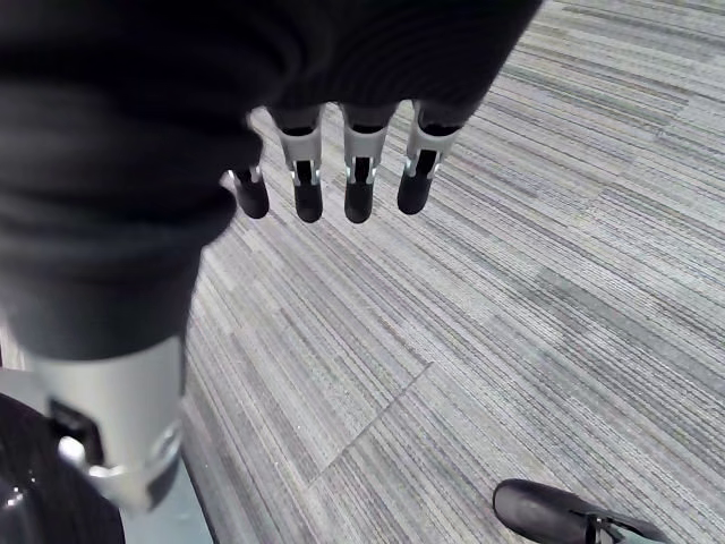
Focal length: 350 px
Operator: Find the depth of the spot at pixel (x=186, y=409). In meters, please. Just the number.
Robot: 0.699
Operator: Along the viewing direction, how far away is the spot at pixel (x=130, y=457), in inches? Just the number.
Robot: 3.6
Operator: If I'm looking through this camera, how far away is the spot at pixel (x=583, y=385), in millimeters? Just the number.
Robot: 451
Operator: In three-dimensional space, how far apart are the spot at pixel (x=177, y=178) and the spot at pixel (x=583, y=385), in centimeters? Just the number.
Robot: 52.4
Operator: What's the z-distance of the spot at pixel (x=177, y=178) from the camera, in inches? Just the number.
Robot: 2.4
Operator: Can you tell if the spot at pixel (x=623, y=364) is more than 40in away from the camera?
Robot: No
